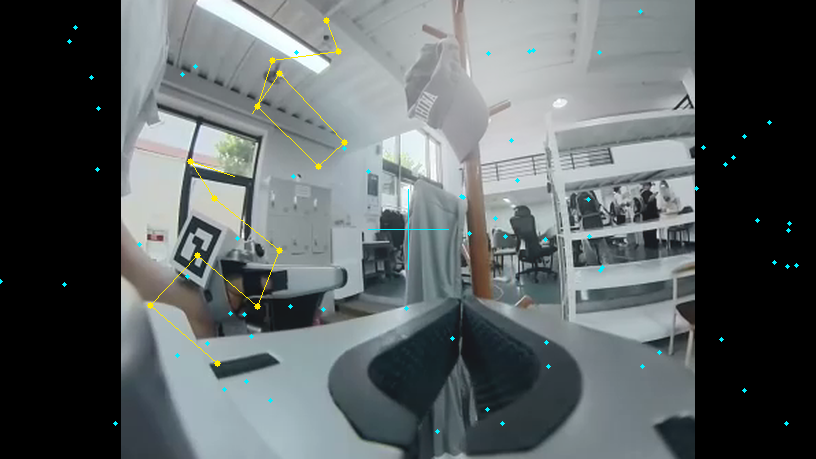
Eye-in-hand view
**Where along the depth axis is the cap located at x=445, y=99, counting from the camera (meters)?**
0.31 m.

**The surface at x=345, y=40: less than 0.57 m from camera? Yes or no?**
No.

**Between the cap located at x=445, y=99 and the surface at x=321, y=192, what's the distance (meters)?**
3.07 m.

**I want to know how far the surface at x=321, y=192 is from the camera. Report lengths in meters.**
3.05 m.

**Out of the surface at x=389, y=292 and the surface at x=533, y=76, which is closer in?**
The surface at x=533, y=76.

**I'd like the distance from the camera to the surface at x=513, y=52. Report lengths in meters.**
1.47 m.

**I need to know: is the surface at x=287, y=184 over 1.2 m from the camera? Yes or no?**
Yes.

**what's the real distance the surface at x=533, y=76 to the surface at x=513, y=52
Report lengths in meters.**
0.44 m.

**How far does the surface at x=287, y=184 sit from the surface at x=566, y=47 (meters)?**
3.68 m.

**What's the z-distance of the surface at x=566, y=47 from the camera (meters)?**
1.19 m.

